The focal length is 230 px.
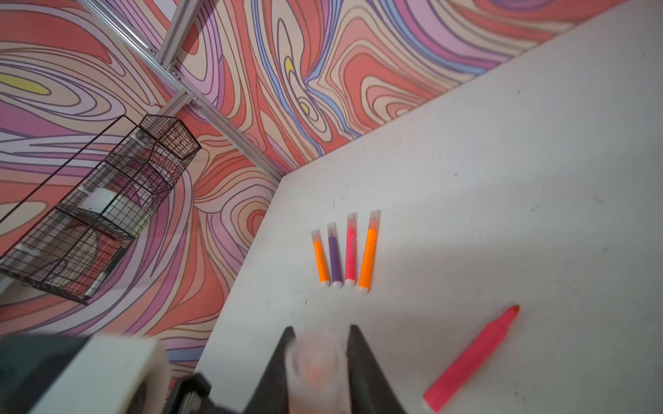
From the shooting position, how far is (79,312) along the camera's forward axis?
46.5cm

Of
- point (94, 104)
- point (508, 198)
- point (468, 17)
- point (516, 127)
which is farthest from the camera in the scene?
point (94, 104)

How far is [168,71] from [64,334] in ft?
2.547

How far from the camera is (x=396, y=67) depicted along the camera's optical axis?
503mm

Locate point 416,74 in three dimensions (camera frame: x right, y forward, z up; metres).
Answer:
(0.213, 0.499, 0.266)

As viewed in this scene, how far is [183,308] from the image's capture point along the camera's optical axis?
0.590m

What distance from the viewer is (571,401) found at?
0.170 m

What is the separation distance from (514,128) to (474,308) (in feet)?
0.806

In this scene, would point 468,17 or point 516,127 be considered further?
point 468,17

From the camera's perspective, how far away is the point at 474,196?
0.308 meters

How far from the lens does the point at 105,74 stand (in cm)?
57.4

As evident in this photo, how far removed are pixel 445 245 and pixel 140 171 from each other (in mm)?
660

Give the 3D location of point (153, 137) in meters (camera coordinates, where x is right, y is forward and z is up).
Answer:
(-0.413, 0.583, 0.162)

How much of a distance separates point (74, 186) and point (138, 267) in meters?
0.205

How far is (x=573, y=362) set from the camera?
178 mm

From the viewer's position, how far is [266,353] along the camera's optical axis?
39.9 cm

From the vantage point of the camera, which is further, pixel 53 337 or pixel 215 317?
pixel 215 317
